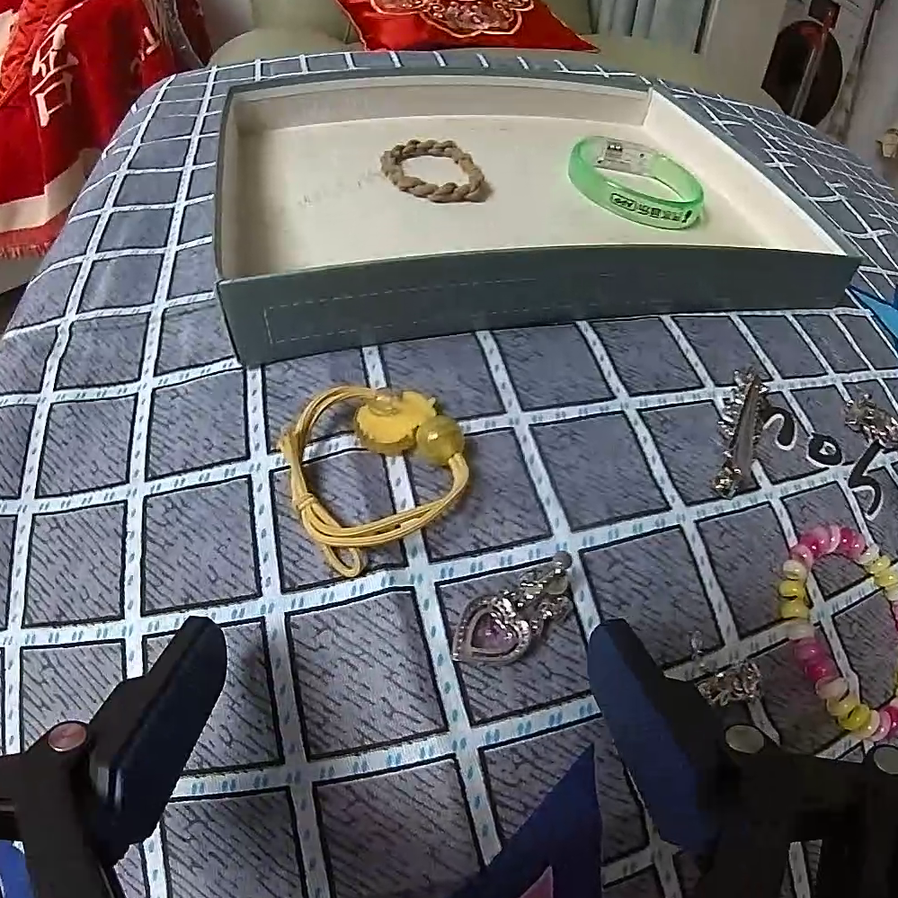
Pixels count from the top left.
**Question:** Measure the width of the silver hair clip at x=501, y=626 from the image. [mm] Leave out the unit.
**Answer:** 15

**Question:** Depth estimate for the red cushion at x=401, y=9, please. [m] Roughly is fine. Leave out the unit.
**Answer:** 0.67

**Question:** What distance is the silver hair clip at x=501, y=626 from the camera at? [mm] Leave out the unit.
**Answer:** 131

